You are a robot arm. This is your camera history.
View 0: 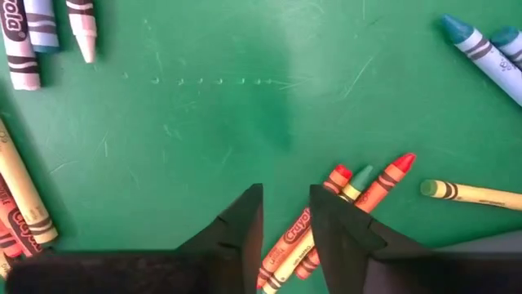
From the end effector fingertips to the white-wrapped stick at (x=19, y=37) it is 12.2 cm.
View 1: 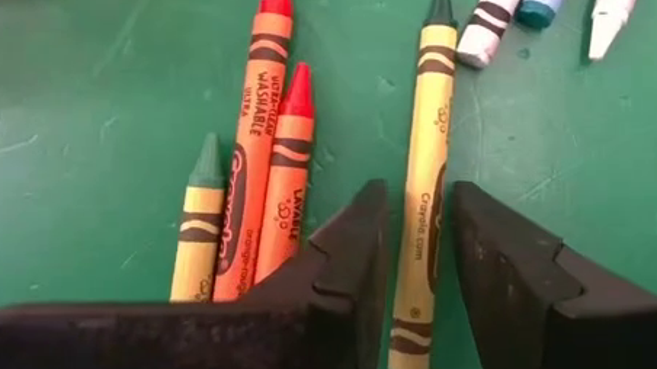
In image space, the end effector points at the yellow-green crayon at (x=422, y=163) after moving up.
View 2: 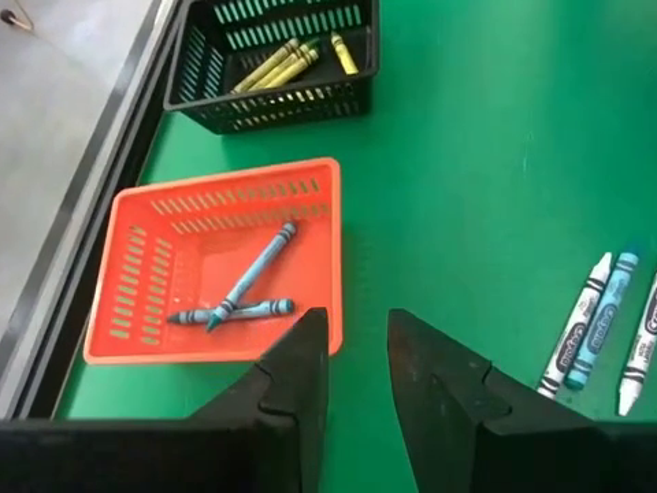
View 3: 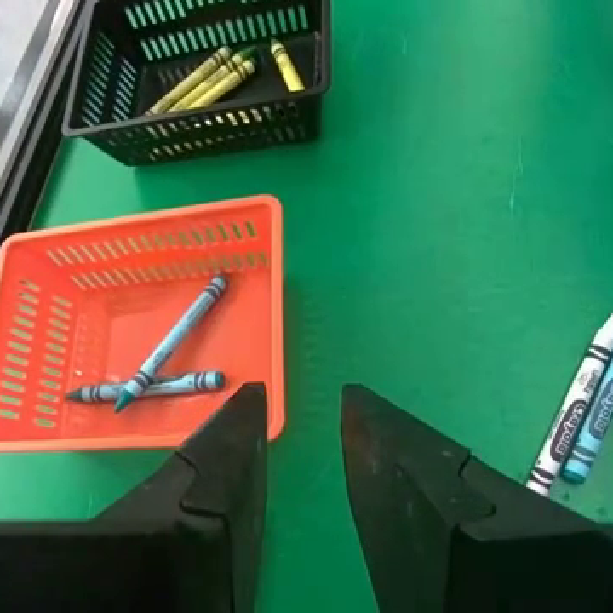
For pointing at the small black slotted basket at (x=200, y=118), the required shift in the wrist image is up.
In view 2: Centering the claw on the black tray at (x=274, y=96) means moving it 4.2 cm left and 5.1 cm up.
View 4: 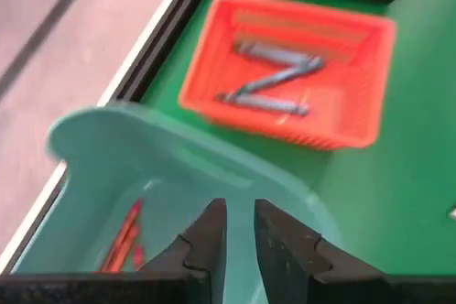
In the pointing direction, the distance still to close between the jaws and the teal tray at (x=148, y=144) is 10.2 cm.
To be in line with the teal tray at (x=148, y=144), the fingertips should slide 5.6 cm left.
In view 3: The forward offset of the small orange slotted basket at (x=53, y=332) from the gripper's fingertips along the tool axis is 19.1 cm.
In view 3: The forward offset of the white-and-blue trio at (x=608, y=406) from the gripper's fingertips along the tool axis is 10.6 cm.
